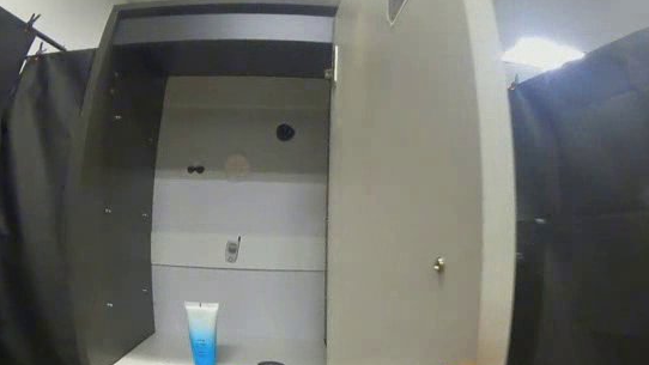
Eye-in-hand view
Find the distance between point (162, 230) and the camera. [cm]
71.3 centimeters

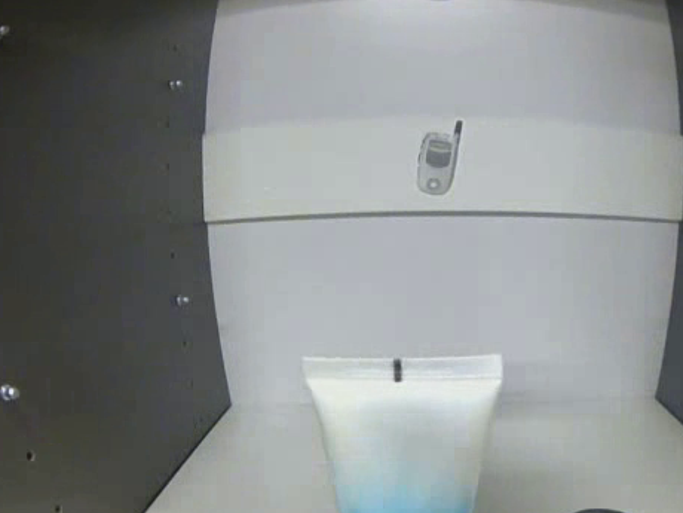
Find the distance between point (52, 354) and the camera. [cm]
18.6 centimeters

